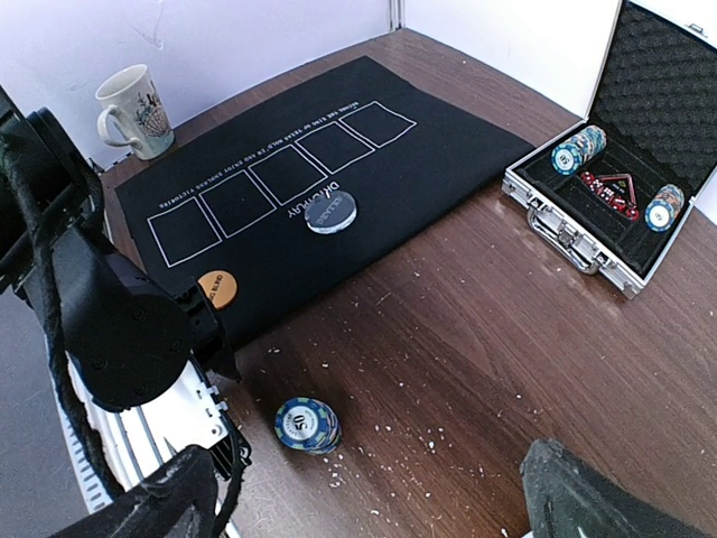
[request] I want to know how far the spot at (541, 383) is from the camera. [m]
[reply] 0.317m
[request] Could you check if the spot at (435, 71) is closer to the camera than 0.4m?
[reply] no
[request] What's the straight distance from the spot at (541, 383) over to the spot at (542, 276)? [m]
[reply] 0.119m
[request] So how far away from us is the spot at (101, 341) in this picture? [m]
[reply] 0.123m
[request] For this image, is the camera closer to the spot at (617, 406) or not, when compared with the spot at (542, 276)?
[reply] yes
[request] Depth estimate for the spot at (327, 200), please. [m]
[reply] 0.440m
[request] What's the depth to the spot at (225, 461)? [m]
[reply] 0.208m
